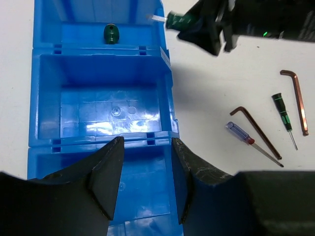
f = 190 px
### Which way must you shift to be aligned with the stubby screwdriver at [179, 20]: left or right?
Right.

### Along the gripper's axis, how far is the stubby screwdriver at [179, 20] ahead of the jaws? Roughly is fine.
Approximately 0.23 metres.

